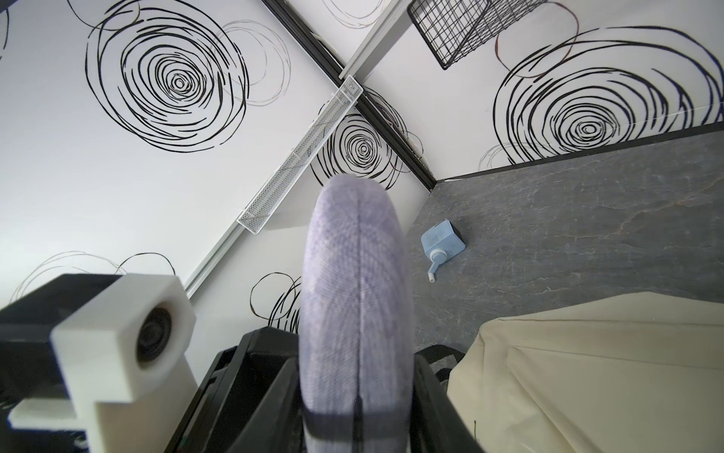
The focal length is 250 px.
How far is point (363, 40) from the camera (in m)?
0.625
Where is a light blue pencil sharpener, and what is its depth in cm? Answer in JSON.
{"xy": [443, 244], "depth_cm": 55.1}
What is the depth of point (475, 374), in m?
0.338
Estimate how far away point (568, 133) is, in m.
0.507
